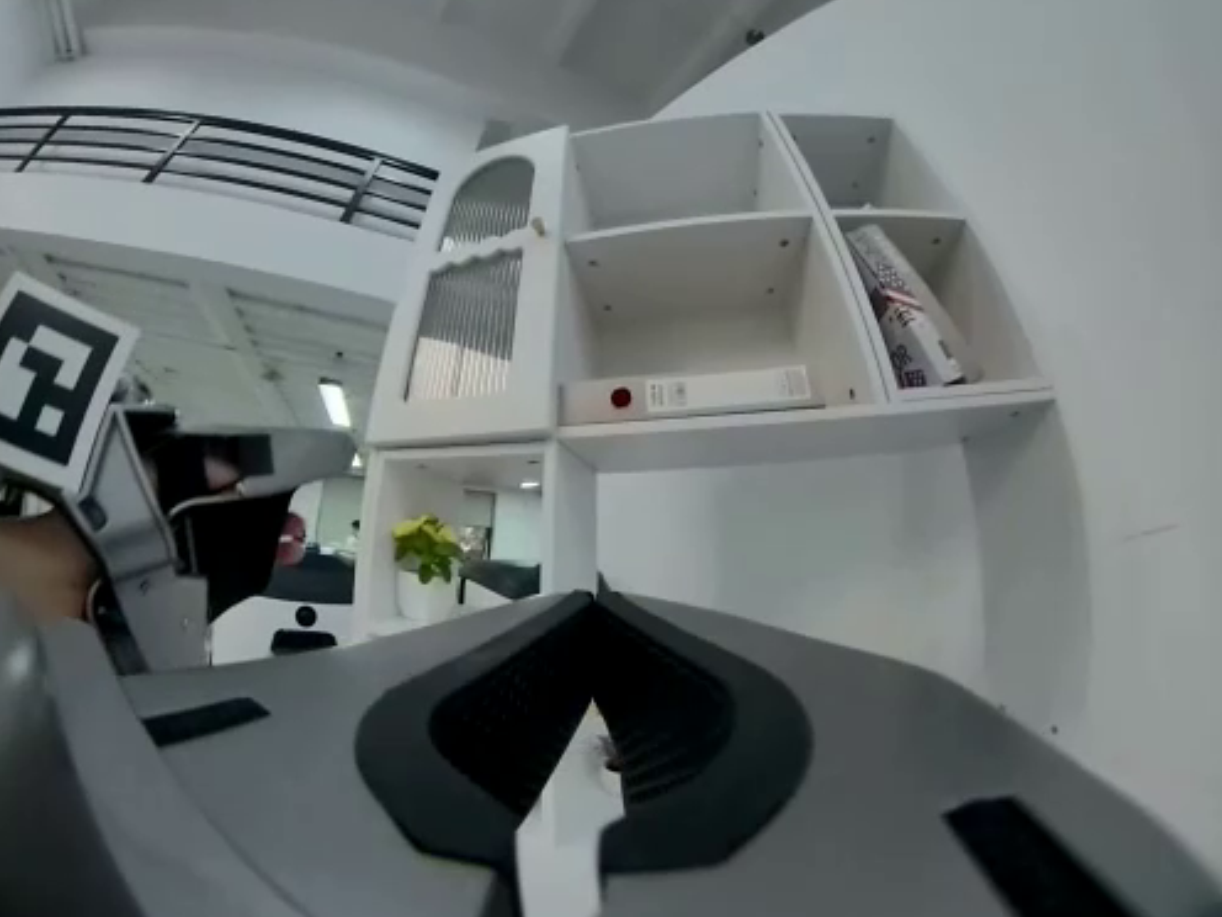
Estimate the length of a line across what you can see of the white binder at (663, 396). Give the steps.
Actual span ≈ 30.7 cm
Edge pixels: (561, 404), (814, 386)
Apparent span = √((814 − 561)² + (404 − 386)²) = 254 px
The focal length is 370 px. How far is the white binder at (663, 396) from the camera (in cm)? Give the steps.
Distance from the camera = focal length × actual span / apparent span = 370 × 30.7 / 254 = 44.7 cm
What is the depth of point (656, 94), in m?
3.606
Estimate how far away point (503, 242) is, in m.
0.572
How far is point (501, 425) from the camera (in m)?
0.454
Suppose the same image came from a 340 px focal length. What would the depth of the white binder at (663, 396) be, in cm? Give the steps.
Distance from the camera = focal length × actual span / apparent span = 340 × 30.7 / 254 = 41.1 cm
